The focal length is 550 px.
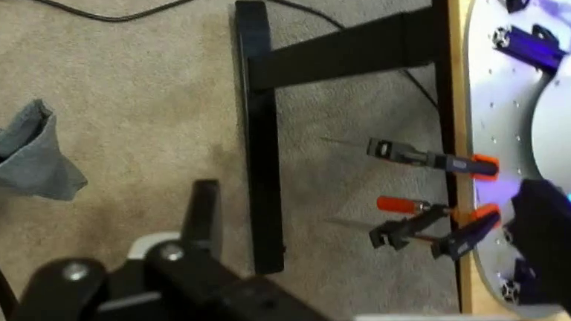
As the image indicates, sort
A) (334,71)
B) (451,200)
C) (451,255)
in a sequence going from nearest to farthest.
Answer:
(451,255) → (451,200) → (334,71)

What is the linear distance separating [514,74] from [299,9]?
2.850 feet

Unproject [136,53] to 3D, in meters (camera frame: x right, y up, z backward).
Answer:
(-0.342, 0.245, -1.234)

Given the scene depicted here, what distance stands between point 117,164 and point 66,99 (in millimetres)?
180

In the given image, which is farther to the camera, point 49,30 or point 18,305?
point 49,30

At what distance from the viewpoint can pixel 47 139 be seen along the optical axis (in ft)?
1.947

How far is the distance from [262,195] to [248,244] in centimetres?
14.8

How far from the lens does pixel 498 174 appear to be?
64.8 centimetres

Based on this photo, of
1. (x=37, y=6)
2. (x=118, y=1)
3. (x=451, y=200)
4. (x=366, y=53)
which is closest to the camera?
(x=451, y=200)

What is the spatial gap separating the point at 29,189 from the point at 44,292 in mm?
616

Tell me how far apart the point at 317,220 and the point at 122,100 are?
60.5 centimetres

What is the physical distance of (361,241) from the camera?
156.2cm

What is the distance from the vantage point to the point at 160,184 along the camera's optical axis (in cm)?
127.7

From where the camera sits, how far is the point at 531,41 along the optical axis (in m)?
0.644

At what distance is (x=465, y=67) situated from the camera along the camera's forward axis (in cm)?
63.4

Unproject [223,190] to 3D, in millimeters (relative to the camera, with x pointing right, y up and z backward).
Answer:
(-155, -75, -1353)

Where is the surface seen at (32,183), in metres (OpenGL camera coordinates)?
(-0.302, -0.028, -0.642)

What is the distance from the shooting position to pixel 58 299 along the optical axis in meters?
0.099

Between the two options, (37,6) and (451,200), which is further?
(37,6)

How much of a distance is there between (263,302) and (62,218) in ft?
3.908

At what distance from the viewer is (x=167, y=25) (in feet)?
4.148

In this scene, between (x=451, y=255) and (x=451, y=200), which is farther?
(x=451, y=200)

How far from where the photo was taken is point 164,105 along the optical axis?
1270 millimetres
